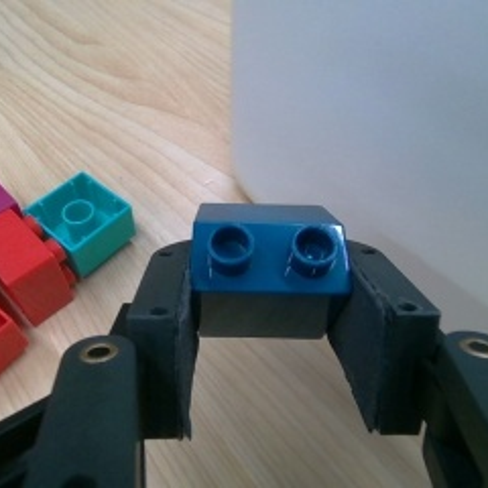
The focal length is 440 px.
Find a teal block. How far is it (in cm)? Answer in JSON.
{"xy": [82, 214], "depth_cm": 18.8}
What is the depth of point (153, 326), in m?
0.071
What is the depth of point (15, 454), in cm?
6.3
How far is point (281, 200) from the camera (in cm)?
18.0
